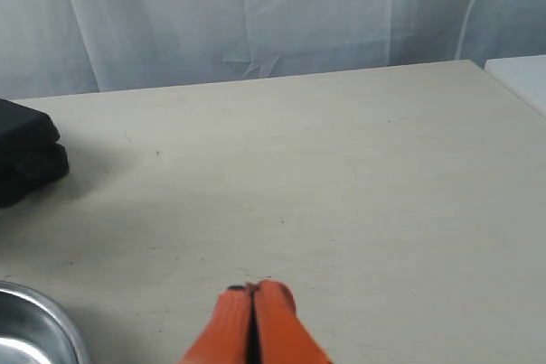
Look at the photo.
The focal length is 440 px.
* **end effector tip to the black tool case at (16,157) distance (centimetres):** 39
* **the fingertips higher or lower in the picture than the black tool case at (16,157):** lower
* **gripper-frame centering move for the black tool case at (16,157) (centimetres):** left 23; down 4
